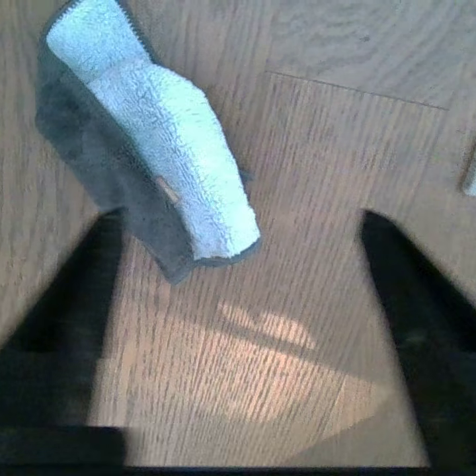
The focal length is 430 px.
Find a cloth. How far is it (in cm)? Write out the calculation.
Pixel: (128, 124)
Opposite edges: (84, 186), (204, 93)
Size in the image = sqrt((204 - 84)^2 + (186 - 93)^2) = 152 px
True size ≈ 9.7 cm
Distance from the camera = focal length * true size / size in the image = 430 * 9.7 / 152 = 27.4 cm
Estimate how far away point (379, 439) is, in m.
0.403
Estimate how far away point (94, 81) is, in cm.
26.4
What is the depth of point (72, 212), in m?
0.320
